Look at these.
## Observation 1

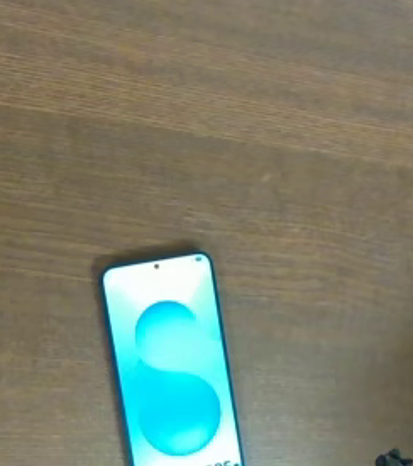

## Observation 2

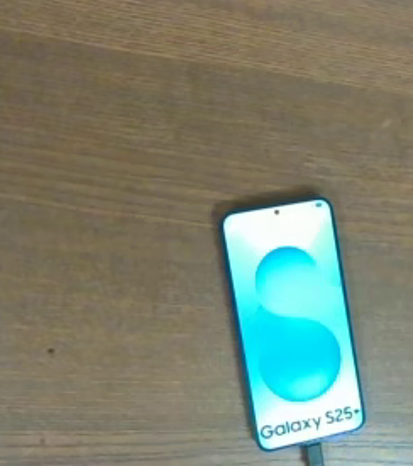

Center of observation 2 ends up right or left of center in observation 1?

Left.

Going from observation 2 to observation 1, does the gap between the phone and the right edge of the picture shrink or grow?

Grow.

